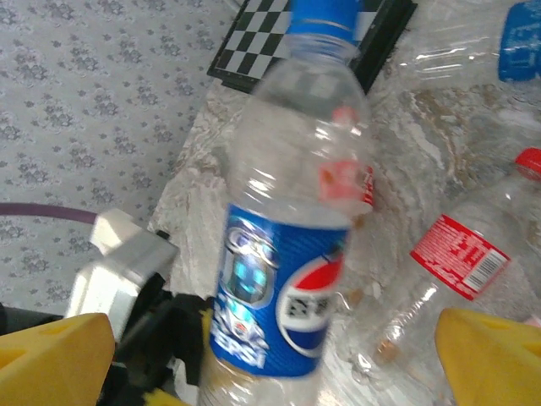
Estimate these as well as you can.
Please estimate how far the surface at 128,370 lies from the surface at 269,259. Round it.
Answer: Roughly 10 centimeters
What distance separates the surface at 336,34 from the camera? Round it.
Answer: Roughly 14 centimeters
Is the separation between the surface at 128,370 and the camera under 32 centimeters? (yes/no)
Answer: Yes
At what distance from the camera does the surface at 269,259 appear? Round it.
Answer: Roughly 14 centimeters
Depth of the surface at 467,230 from the viewer? Round it.
Answer: Roughly 26 centimeters
If you stretched a string from the surface at 271,31 straight to the surface at 503,334, how long would it be? Round it.
Answer: Roughly 58 centimeters
What's the camera depth reading for the surface at 201,34? Round it.
Answer: Roughly 73 centimeters
Estimate the depth separation of the surface at 271,31 relative to the surface at 503,334. Round it.
Answer: Roughly 48 centimeters
